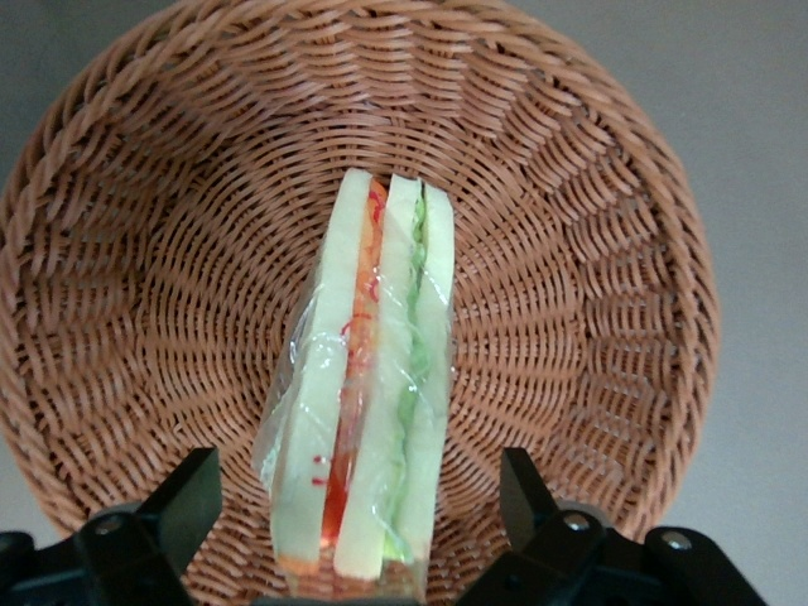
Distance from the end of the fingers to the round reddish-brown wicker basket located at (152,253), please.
6 inches.
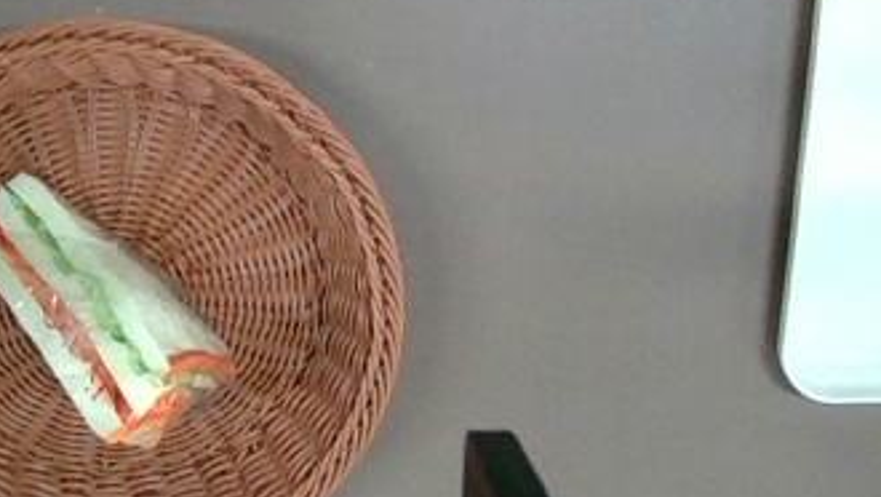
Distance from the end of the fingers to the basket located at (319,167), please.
13 inches.
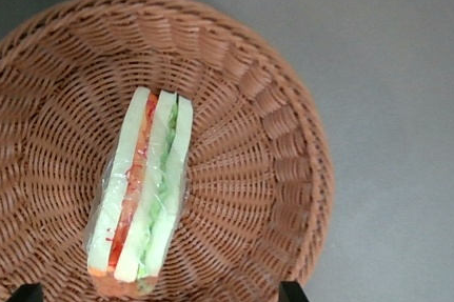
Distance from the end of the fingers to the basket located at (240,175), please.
7 inches.
